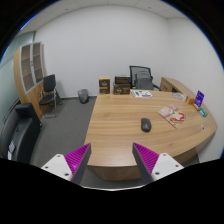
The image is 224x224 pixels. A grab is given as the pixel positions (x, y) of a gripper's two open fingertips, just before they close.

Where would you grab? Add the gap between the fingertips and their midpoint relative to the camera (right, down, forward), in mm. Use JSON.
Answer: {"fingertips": [[139, 124], [151, 126]], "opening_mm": 80, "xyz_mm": [197, 83, 484]}

